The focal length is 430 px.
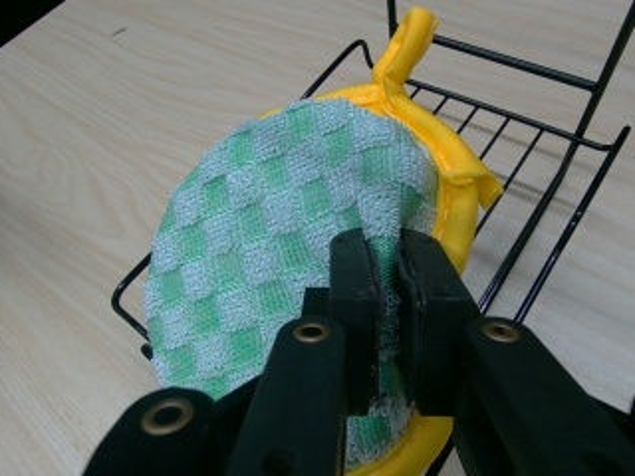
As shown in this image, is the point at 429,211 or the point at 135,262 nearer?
the point at 429,211

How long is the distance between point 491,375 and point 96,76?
41.3cm

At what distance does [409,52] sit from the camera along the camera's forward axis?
0.13 m

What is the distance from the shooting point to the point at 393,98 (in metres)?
0.13

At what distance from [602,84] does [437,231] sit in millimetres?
124

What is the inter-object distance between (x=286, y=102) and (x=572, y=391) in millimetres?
282

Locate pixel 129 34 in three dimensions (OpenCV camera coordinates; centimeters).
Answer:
(-16.9, -18.4, 39.9)

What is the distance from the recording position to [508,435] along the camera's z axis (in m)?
0.05

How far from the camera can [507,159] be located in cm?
24.0

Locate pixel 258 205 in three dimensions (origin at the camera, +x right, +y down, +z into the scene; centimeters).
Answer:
(-1.5, -0.8, 11.2)

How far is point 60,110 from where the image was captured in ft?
1.20

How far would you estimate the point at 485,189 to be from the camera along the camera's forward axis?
116 millimetres

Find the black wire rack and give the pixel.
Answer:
[560,149]

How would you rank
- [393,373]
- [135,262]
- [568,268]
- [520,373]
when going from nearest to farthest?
[520,373], [393,373], [568,268], [135,262]

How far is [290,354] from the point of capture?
0.07 metres

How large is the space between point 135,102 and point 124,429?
340 mm

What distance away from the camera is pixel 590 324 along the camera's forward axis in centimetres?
18.8

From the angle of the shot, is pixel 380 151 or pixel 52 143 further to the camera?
pixel 52 143
